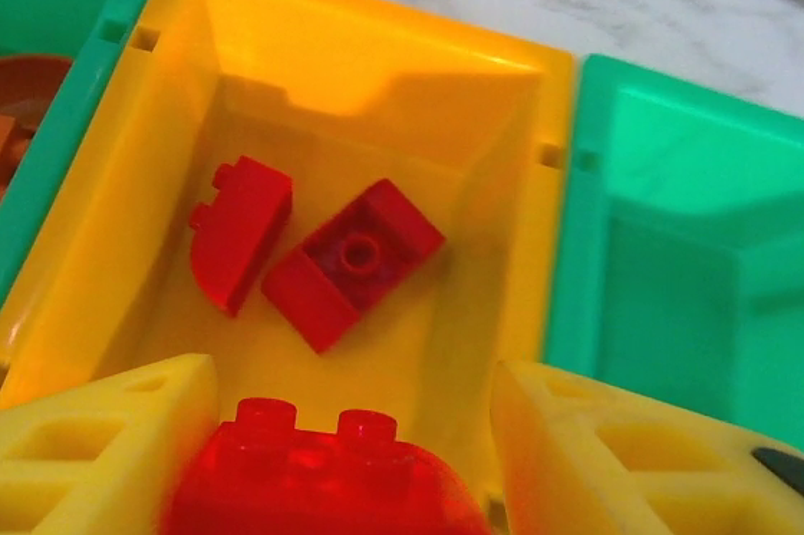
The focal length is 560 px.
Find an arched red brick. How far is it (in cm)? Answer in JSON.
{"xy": [243, 251], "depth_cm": 17.8}
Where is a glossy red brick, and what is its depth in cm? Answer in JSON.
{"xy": [323, 495], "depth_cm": 6.6}
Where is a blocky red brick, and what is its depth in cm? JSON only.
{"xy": [353, 264], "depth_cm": 19.3}
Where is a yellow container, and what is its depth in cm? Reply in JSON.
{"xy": [368, 70], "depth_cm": 17.7}
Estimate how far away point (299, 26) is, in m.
0.167
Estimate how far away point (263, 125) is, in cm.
21.8
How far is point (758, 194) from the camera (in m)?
0.188
